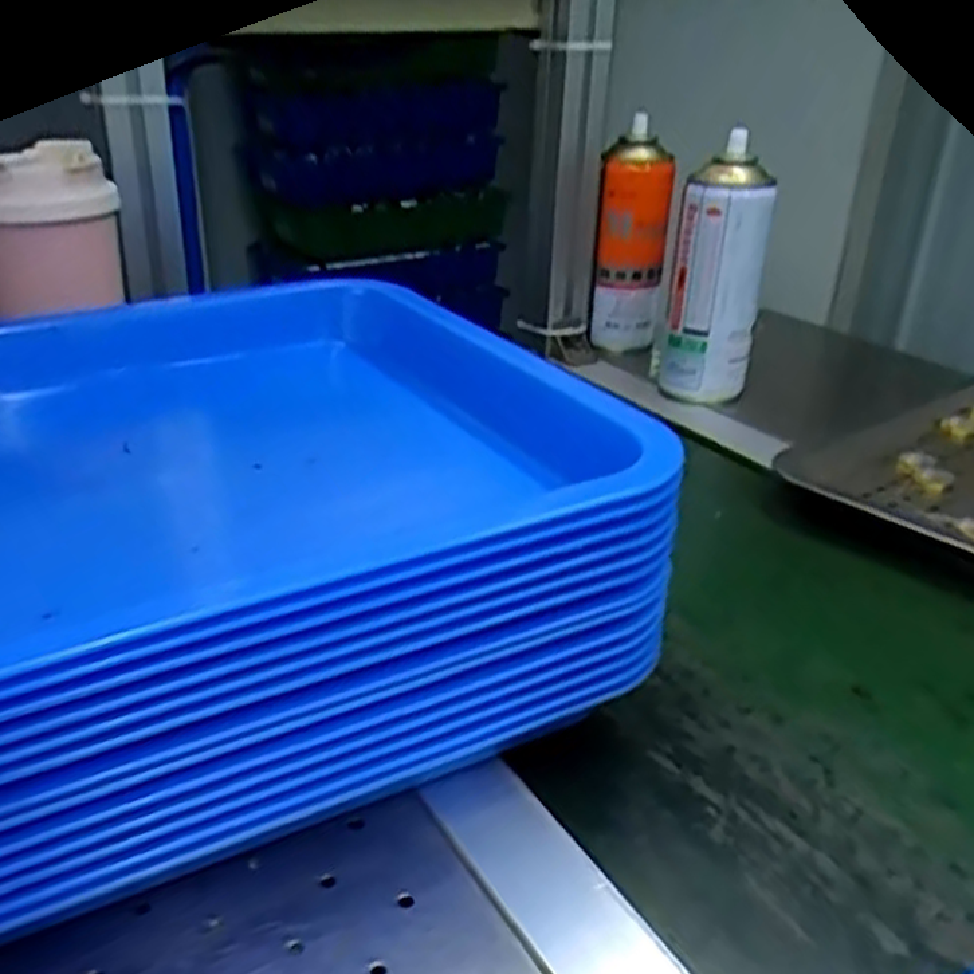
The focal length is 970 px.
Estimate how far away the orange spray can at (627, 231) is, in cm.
77.8
